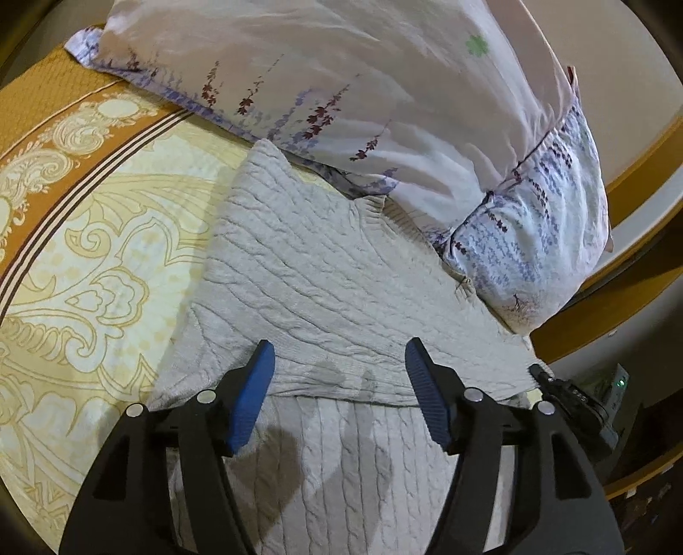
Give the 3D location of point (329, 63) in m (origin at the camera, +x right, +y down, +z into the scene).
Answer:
(-0.008, -0.164, 0.154)

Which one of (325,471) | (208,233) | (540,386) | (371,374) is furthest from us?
(540,386)

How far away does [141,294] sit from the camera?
0.329 ft

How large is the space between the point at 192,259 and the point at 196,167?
0.268 ft

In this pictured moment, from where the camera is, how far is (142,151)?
0.133 metres

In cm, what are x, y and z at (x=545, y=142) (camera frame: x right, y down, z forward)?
(28.6, -18.8, 24.7)

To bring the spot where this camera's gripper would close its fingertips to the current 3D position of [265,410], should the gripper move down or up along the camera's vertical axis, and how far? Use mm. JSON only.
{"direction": "down", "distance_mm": 26}

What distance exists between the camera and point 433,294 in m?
0.280

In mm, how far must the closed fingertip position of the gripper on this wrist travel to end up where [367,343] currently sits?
51

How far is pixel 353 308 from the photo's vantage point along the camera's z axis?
18.4cm

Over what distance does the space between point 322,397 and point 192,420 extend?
83 mm

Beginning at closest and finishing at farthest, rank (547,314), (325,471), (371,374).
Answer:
(325,471) → (371,374) → (547,314)

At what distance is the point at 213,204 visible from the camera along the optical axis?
6.16 inches

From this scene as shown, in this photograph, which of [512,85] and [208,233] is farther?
[512,85]

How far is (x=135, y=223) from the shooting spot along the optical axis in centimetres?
11.2

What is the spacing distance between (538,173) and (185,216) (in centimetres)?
41.1

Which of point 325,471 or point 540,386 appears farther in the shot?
point 540,386

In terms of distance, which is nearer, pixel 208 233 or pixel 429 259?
pixel 208 233

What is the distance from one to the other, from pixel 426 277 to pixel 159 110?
12.91 inches

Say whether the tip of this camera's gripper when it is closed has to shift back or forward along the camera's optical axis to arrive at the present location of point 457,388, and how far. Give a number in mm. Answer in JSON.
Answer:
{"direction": "back", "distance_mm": 52}

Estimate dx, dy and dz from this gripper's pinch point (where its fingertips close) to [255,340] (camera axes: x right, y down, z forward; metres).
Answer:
(-0.040, -0.005, -0.013)

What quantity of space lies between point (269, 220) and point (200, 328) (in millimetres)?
81

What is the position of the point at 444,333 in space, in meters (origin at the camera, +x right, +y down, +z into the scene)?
(0.107, 0.058, 0.253)

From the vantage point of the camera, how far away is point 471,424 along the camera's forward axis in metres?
0.062

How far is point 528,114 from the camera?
7.76 inches

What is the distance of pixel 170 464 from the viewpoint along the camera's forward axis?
0.222 ft

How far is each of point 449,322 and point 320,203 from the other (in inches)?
7.35
